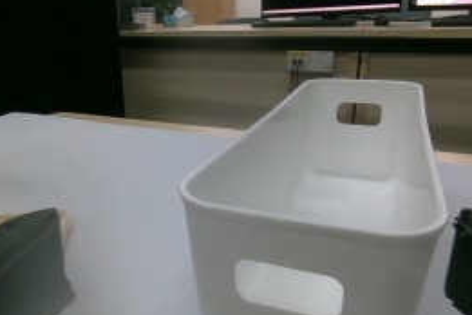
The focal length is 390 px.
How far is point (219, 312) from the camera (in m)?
0.170
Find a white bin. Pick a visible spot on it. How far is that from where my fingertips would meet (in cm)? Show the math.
Where the fingertips would meet: pixel (249, 217), depth ≈ 11.2 cm
White bin: pixel (315, 209), depth ≈ 33.4 cm
Forward = object depth - fingertip depth = 33.4 - 11.2 = 22.2 cm
Right of the fingertips ≈ 7.4 cm
Down from the fingertips ≈ 0.6 cm
Straight-line distance = √(forward² + right² + down²) = √(22.2² + 7.4² + 0.6²) = 23.4 cm
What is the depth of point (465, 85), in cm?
132.6
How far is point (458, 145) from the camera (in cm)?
141.4
